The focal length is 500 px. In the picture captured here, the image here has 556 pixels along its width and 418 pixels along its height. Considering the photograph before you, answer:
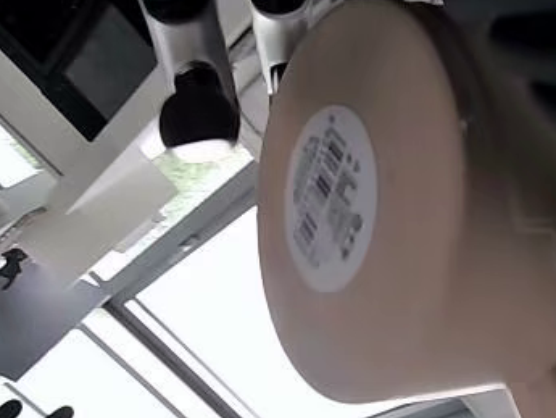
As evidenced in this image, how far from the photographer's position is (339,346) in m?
0.093

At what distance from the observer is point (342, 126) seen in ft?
0.313

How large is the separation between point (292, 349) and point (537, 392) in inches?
1.97

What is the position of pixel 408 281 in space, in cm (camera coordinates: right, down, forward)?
(2.1, 1.2, 7.9)

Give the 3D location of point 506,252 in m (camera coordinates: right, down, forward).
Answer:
(0.036, 0.007, 0.074)

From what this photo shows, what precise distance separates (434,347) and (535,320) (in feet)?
0.064

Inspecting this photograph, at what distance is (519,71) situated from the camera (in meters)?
0.060

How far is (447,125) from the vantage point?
72 millimetres

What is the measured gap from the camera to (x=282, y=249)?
0.371ft

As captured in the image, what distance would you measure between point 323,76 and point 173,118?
2.41 inches

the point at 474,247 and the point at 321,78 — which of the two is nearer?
the point at 474,247

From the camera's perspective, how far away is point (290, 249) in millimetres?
111

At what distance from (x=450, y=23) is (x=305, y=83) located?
39 millimetres

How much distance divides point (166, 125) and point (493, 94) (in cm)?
10.2

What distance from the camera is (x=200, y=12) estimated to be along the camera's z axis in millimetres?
127

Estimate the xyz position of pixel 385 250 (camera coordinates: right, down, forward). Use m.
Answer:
(0.018, 0.007, 0.083)

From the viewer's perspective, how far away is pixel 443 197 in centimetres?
7.2

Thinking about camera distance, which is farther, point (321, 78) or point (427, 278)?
point (321, 78)

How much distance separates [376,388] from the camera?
8.5 cm

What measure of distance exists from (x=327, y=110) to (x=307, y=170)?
13 millimetres
